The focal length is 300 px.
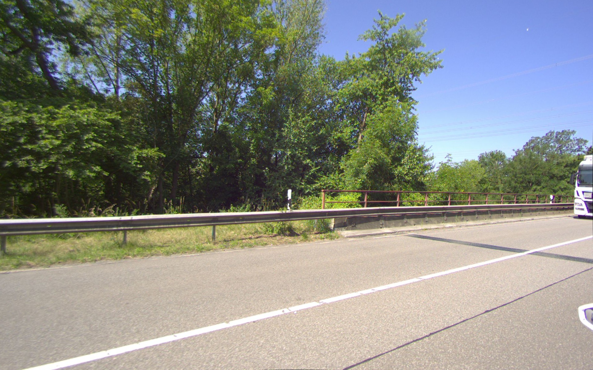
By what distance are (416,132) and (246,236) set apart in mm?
12945

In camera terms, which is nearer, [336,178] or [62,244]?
[62,244]

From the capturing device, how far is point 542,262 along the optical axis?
6306 mm

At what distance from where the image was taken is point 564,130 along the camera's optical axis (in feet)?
165

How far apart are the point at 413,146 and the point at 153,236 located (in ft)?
47.8

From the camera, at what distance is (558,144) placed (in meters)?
49.9

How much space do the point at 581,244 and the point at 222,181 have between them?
16612 millimetres

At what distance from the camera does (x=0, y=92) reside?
35.4 feet

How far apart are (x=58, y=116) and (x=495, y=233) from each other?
14273mm

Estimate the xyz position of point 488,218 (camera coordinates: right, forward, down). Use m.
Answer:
(9.31, 14.90, 1.45)

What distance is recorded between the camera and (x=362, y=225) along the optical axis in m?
10.5

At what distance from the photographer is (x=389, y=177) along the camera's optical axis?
60.1 feet

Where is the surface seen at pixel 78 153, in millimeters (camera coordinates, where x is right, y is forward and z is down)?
(-6783, 9372, -1016)

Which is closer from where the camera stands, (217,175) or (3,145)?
(3,145)

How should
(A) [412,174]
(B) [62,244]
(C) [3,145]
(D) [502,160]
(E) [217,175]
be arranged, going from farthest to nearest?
(D) [502,160] → (E) [217,175] → (A) [412,174] → (C) [3,145] → (B) [62,244]

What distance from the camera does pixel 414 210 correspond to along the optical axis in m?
12.1

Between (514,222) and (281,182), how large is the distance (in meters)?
11.7

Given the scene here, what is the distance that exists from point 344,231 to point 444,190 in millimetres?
8509

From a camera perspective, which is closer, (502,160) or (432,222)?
(432,222)

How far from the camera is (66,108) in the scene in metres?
9.52

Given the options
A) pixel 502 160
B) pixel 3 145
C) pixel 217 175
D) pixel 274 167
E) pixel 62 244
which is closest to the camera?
pixel 62 244

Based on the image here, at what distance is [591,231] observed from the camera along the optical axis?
11.3m

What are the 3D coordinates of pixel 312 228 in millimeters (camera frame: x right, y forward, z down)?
(423, 9724, 1260)
